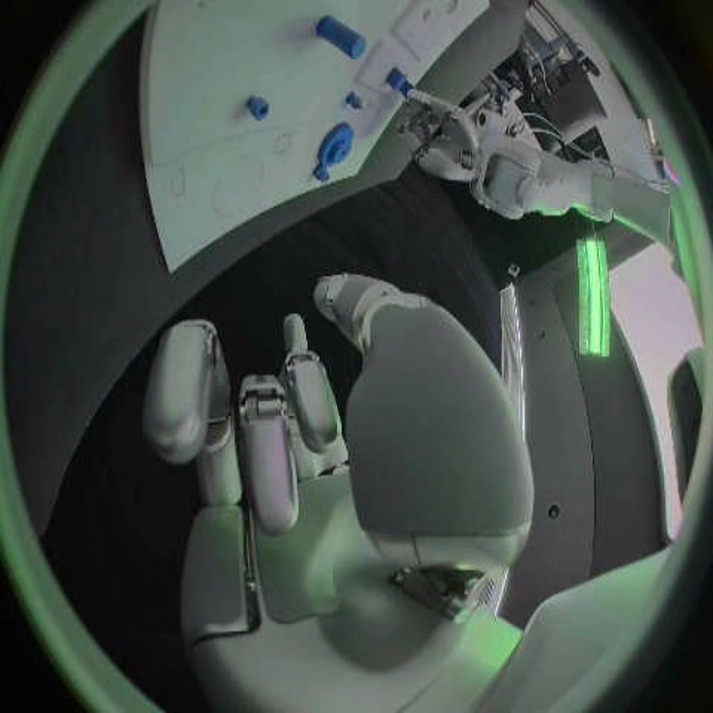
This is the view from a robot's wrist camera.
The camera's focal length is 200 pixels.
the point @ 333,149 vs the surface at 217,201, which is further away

the point @ 333,149

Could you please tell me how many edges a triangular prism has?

A triangular prism has nine edges.

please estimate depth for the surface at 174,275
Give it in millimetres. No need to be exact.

171 millimetres

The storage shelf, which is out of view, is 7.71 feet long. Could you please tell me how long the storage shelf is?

The storage shelf is 7.71 feet long.

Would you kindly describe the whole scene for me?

A pale robotic hand with jointed fingers fills the lower middle of a round, wide-angle view. Behind it is a light-coloured board or table with several blue parts on it, and another robotic hand reaches in from the upper right. The surroundings are mostly dark, with a bright green strip on the right.

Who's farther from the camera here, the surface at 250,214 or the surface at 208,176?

the surface at 250,214

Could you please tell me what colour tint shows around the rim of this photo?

A green tint.

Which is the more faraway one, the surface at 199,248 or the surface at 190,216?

the surface at 199,248

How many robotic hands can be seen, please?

Two.

